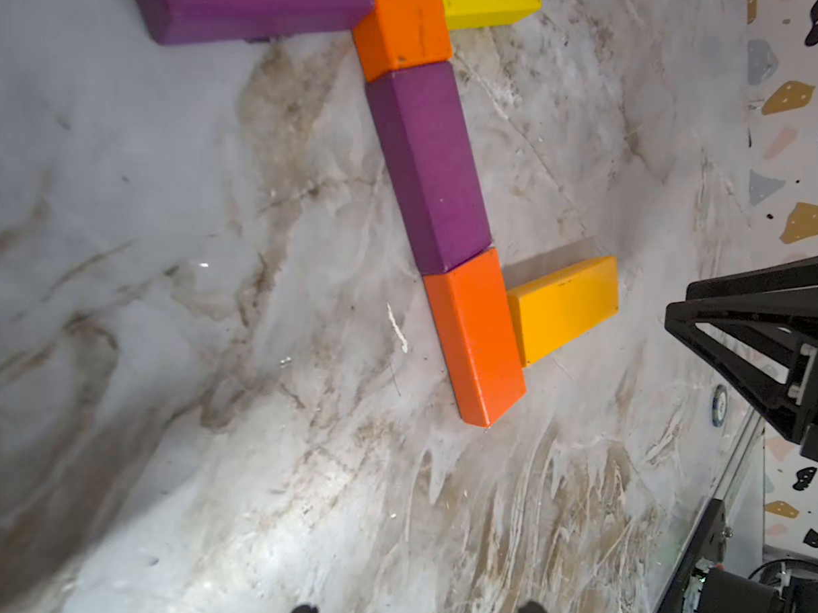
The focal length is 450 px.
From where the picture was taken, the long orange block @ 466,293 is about 165 mm away.
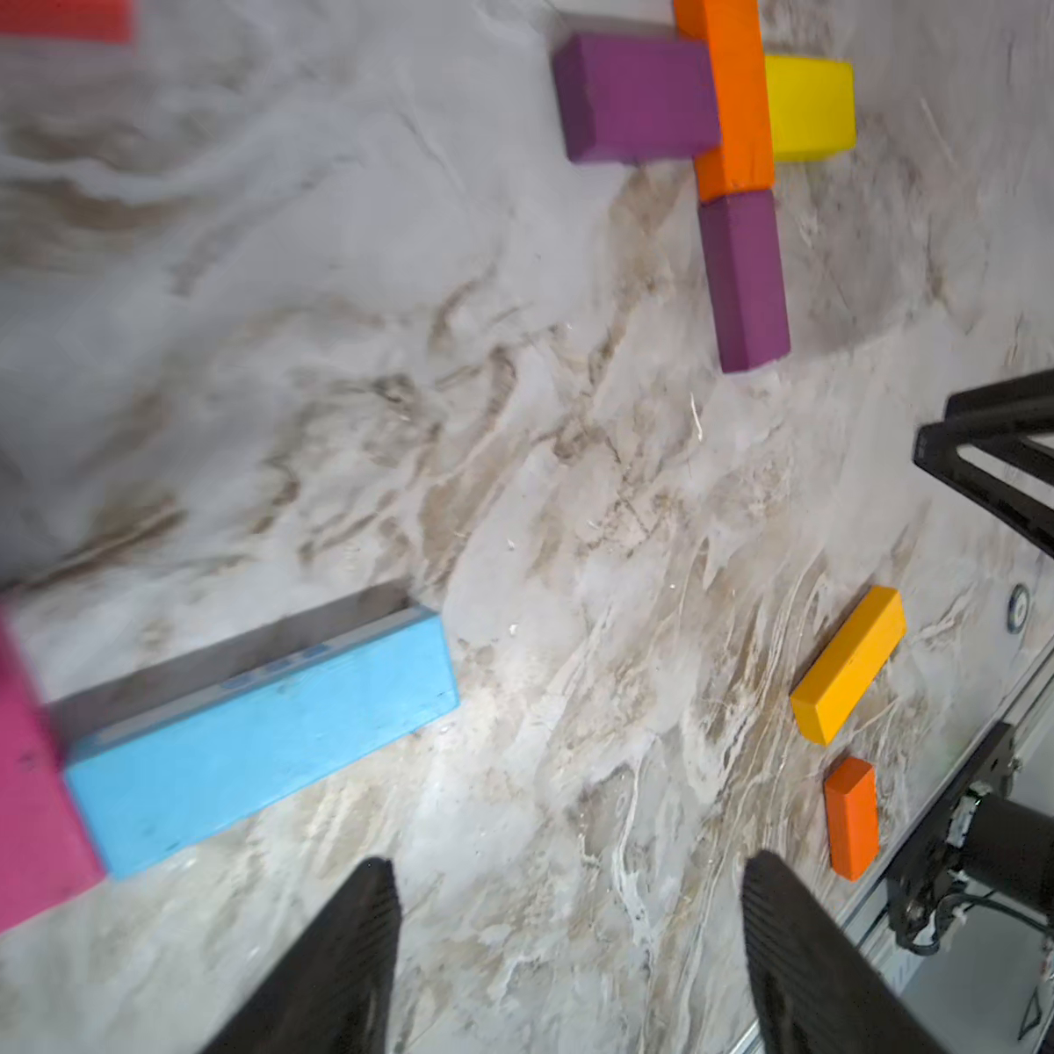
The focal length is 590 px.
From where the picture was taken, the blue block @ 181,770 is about 134 mm away.
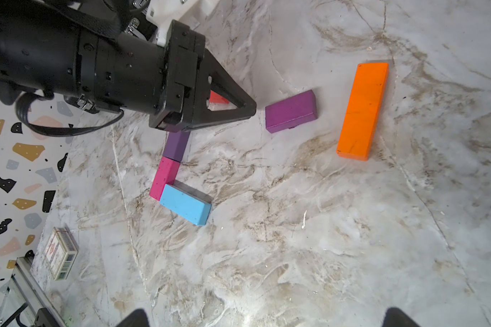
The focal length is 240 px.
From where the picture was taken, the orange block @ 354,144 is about 228 mm away.
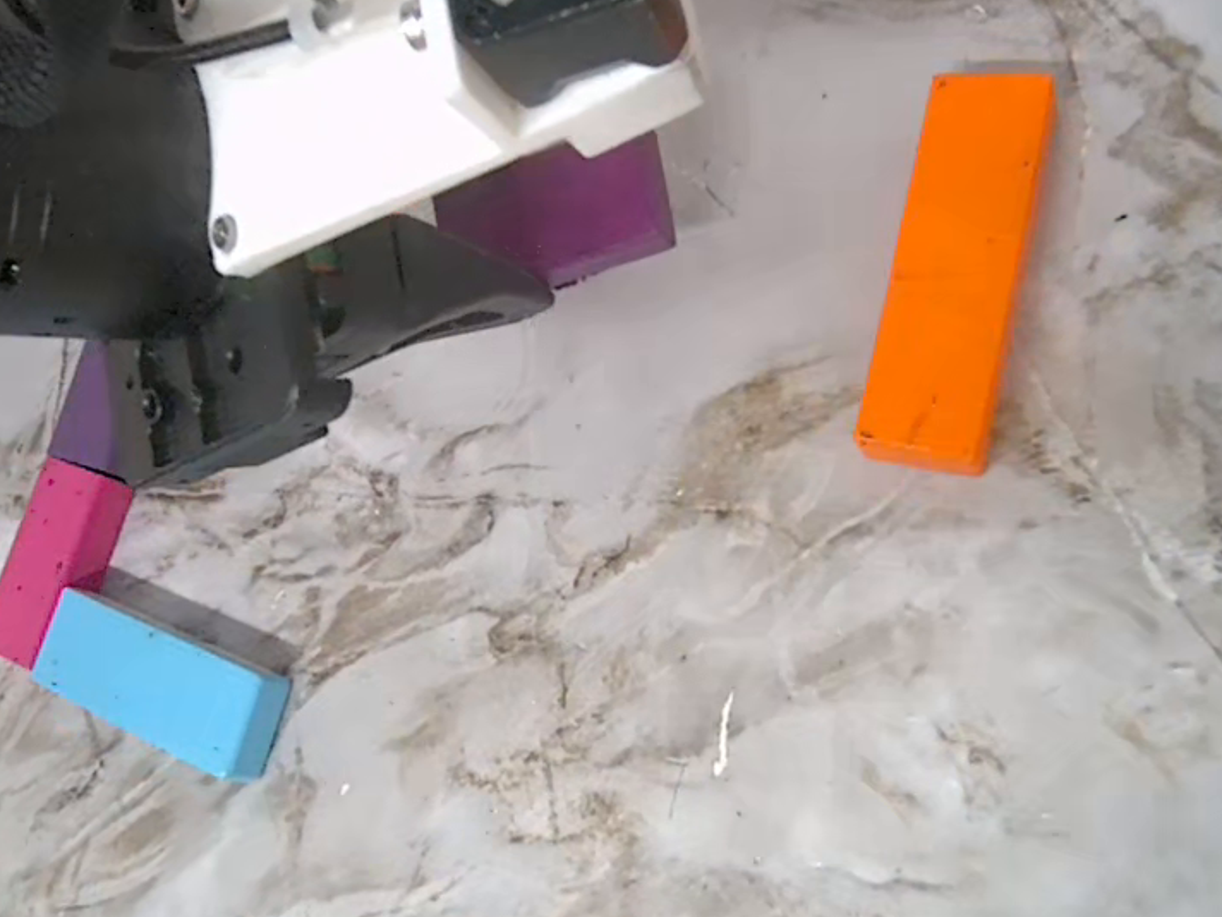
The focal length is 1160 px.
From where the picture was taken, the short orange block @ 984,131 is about 271 mm away.
